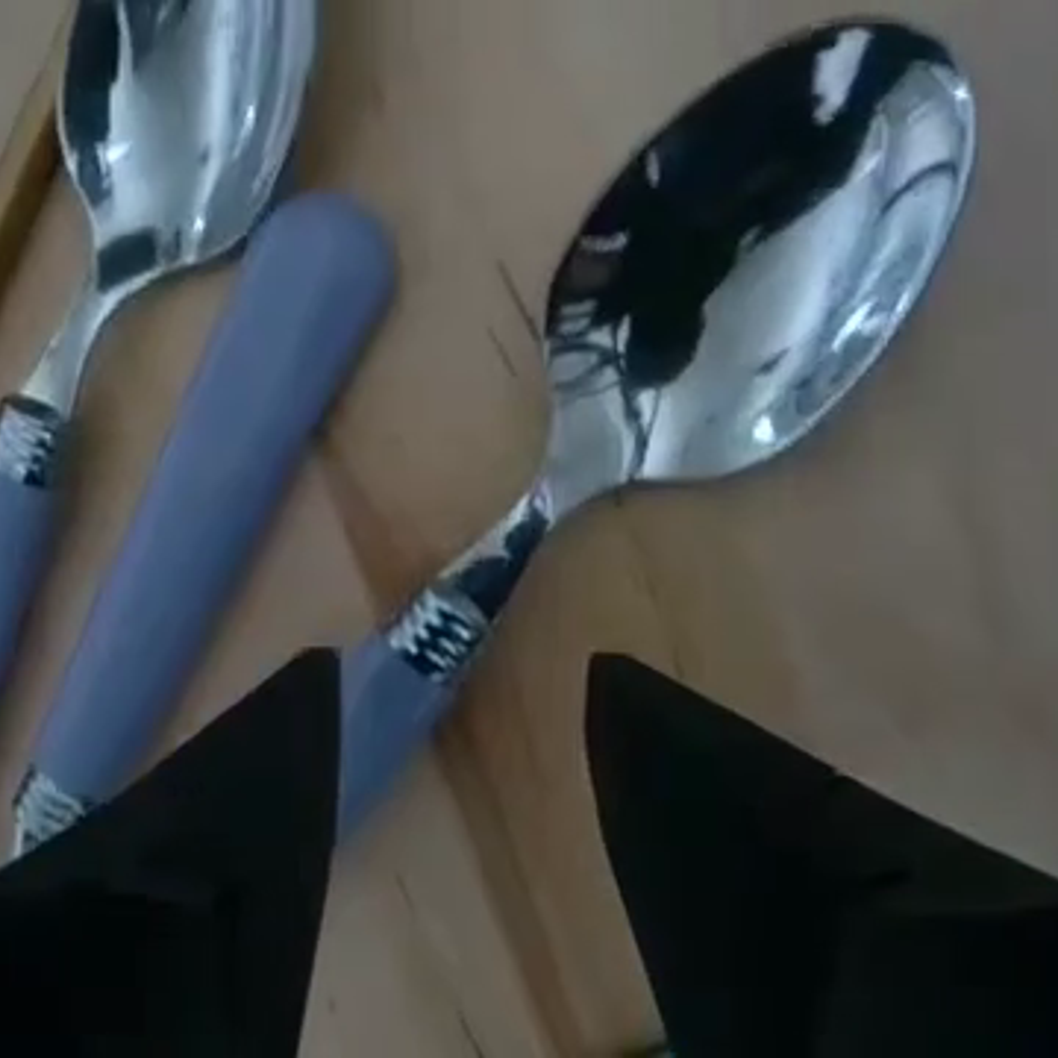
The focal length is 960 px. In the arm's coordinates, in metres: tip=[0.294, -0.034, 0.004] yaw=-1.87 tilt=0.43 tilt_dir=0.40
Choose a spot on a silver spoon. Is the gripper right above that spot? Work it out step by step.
Silver spoon: pixel (759, 251)
Spot straight below the gripper: (506, 679)
Gap right in the picture ≈ 0.030 m
Gap up in the picture ≈ 0.049 m
Picture right, in the arm's axes = (cos(yaw), sin(yaw)) = (cos(-1.87), sin(-1.87)) = (-0.295, -0.956)
Picture up, in the arm's axes = (-sin(yaw), cos(yaw)) = (0.956, -0.295)
Move = gap right * picture right + gap up * picture up = 0.030 * (-0.295, -0.956) + 0.049 * (0.956, -0.295) = (0.038, -0.043) m
New position = tip + move = (0.294, -0.034) + (0.038, -0.043) = (0.332, -0.077) m
Length of the move = sqrt(0.038^2 + (-0.043)^2) = 0.057 m
Lined up (within 0.02 m)? 0.057 >= 0.02, so no
